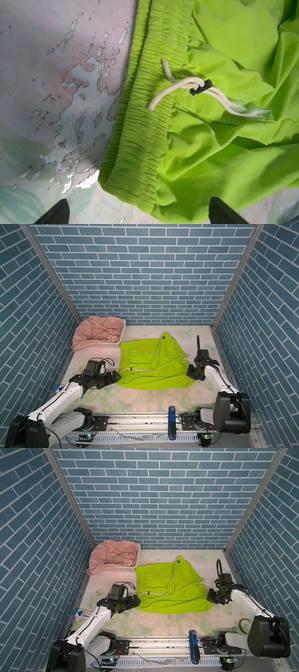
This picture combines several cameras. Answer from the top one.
Is the pale drawstring located at (182,86) on the left or right of the gripper as seen in the photo?
(A) left
(B) right
B
Lateral shift needed to align the end effector with the gathered waistband located at (145,119)?
Right by 0.7 cm
Along the gripper's forward direction, how far do the fingertips have left to the pale drawstring located at (182,86)?
(A) 4.6 cm
(B) 2.6 cm
(C) 7.9 cm
C
Along the line the hand is pointing, how far ahead of the fingertips does the gathered waistband located at (145,119) lie?
(A) 2.6 cm
(B) 5.5 cm
(C) 3.8 cm
(D) 1.8 cm
B
Where does the gathered waistband located at (145,119) lie vertically with respect to the gripper's line of approach, according to the wrist camera?
(A) down by 3.1 cm
(B) up by 3.1 cm
B
Looking through the gripper camera, what's the vertical distance between the gripper's aim line and the pale drawstring located at (182,86)?
(A) down by 5.3 cm
(B) up by 5.3 cm
B
